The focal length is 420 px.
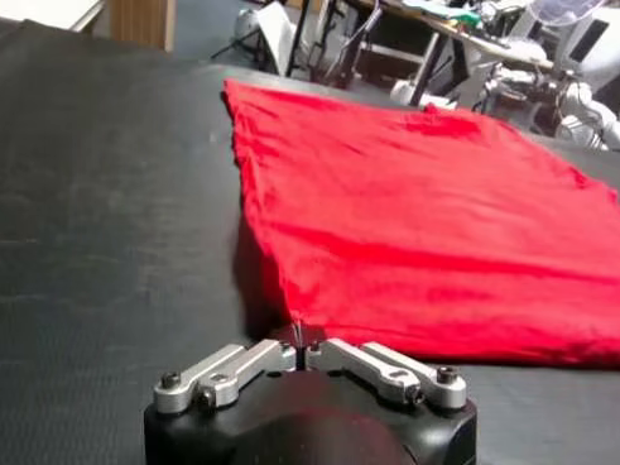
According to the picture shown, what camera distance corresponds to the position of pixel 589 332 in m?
0.295

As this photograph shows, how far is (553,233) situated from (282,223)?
0.294 meters

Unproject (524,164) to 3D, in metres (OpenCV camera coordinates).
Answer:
(0.286, -0.090, 0.574)

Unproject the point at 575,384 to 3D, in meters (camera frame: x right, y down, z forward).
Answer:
(0.166, 0.096, 0.271)

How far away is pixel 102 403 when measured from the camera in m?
0.165

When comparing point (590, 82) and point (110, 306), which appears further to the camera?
point (590, 82)

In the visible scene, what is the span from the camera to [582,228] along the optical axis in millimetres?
463

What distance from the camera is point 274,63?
3.006m

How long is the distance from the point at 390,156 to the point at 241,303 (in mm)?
295

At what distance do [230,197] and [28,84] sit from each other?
0.774ft

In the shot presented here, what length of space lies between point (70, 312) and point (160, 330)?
0.147 feet

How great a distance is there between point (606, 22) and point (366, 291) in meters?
2.106

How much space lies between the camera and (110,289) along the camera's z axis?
213 millimetres

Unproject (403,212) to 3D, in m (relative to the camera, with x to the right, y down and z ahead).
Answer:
(0.082, -0.017, 0.374)

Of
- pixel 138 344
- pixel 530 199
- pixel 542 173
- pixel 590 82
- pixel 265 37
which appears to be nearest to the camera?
pixel 138 344

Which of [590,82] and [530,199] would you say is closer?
[530,199]

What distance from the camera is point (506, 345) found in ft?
0.883

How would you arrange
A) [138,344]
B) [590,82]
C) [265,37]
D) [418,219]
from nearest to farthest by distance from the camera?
[138,344] → [418,219] → [590,82] → [265,37]

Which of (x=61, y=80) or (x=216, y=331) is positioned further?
(x=61, y=80)

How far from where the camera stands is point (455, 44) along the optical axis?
114.00 inches

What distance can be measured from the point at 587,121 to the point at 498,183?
1.545 metres

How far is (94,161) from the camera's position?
11.94 inches

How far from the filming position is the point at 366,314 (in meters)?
0.253
